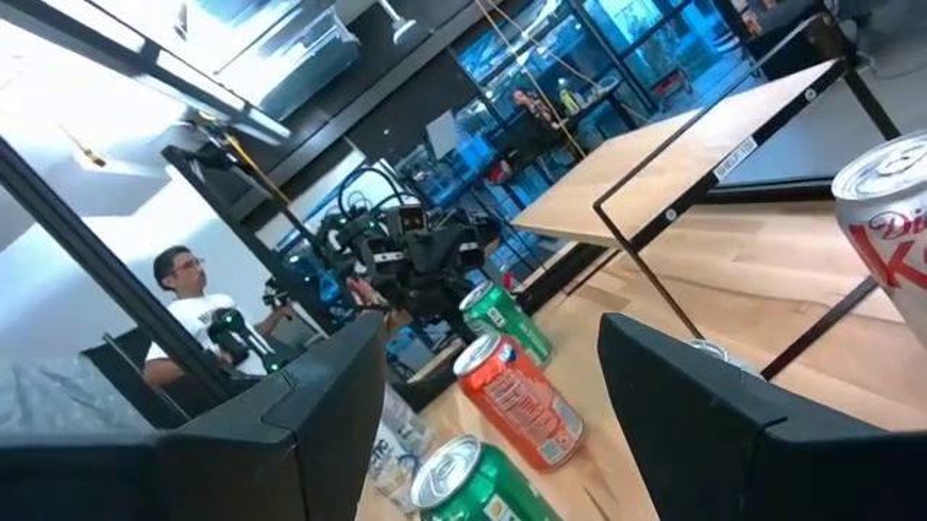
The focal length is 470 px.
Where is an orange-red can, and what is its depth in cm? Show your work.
Pixel: (507, 388)
Edges: (493, 424), (546, 379)
Apparent span = √((546 - 493)² + (424 - 379)²) = 70 px
Real span ≈ 6.0 cm
Distance = focal length · real span / apparent span = 470 · 6.0 / 70 = 40.3 cm
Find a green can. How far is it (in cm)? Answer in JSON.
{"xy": [471, 486], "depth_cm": 26.1}
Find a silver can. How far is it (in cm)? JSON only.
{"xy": [879, 185], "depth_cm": 22.0}
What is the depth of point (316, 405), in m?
0.07
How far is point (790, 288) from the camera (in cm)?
39.4
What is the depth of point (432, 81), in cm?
433.4
